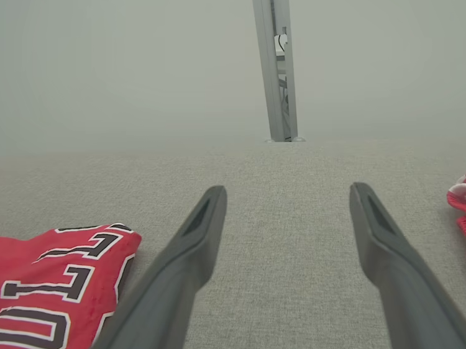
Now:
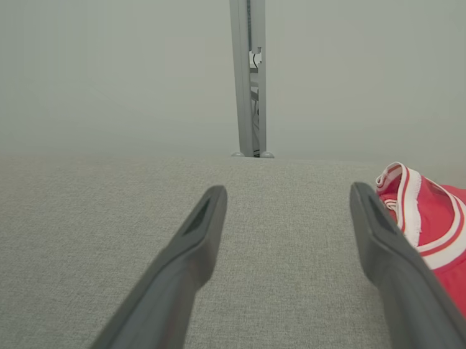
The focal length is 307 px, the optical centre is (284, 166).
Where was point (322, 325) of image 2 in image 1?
[372, 317]
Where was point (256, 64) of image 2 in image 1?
[283, 50]
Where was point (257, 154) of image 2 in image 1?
[289, 139]
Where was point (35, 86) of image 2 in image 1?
[70, 89]
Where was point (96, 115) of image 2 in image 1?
[129, 113]
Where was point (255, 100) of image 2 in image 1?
[283, 87]
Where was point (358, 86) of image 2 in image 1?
[393, 61]
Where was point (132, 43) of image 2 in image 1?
[157, 37]
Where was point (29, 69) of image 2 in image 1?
[64, 73]
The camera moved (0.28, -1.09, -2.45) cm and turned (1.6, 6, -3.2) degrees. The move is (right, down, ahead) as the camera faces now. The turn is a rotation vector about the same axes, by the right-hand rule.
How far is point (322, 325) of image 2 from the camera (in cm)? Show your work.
In image 1: (372, 317)
Lens distortion: small
With the camera's turn undone = (372, 317) rotated by (-1.6, -6, 3.2) degrees = (330, 328)
Disparity in x = 330 − 322 = 8 px, too small to triangulate
Depth by eye ≈ 23.6 cm
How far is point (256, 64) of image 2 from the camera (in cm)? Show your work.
In image 1: (283, 50)
Lens distortion: small
With the camera's turn undone = (283, 50) rotated by (-1.6, -6, 3.2) degrees = (257, 58)
Disparity in y = 58 − 64 = -6 px, too small to triangulate
Depth by eye ≈ 72.0 cm
